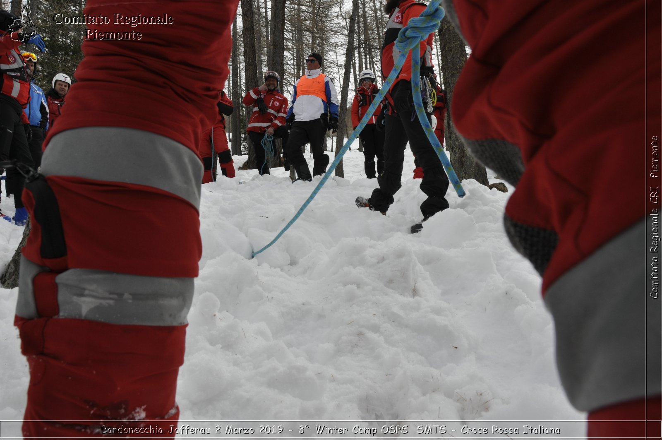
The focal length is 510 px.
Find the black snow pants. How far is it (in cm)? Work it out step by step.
Position in the image: (396, 161)
Opposite edges: (397, 113), (423, 217)
Span in pixels = √((423 - 397)² + (217 - 113)²) = 107 px
Physical span ≈ 82.9 cm
Depth = focal length · physical span / span in pixels = 510 · 82.9 / 107 = 395.1 cm
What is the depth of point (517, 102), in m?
1.509
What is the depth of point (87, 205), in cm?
179.0
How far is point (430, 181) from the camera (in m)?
3.926
